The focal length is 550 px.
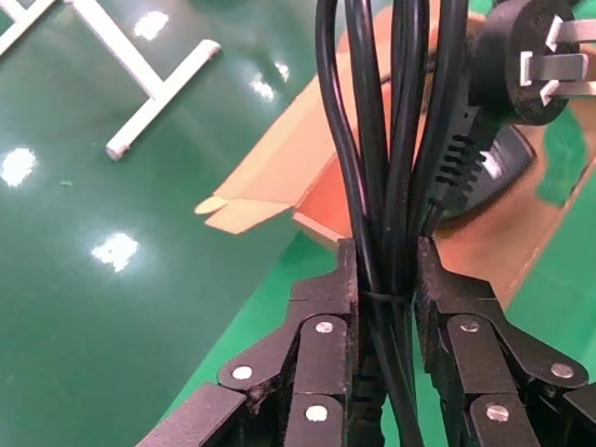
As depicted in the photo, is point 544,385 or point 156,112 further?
point 156,112

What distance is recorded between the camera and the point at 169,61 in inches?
75.26

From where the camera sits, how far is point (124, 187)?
5.370 ft

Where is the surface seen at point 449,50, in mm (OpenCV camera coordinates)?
(40, -45, 142)

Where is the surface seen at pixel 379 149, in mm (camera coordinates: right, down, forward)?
(23, -20, 150)

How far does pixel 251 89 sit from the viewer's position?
67.33 inches

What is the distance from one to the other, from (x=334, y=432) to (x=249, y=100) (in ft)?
5.435

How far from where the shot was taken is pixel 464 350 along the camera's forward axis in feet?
0.353

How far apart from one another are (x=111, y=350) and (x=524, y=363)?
1.383m

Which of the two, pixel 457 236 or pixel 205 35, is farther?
pixel 205 35

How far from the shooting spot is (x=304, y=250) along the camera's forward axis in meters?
0.479

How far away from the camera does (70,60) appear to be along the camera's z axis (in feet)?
6.568

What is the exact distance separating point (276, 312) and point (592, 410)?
1.250 feet

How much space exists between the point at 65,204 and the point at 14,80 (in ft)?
2.198

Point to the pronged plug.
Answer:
(549,60)

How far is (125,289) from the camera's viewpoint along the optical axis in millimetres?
1450

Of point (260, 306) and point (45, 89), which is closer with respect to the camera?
point (260, 306)

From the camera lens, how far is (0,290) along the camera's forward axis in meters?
1.572
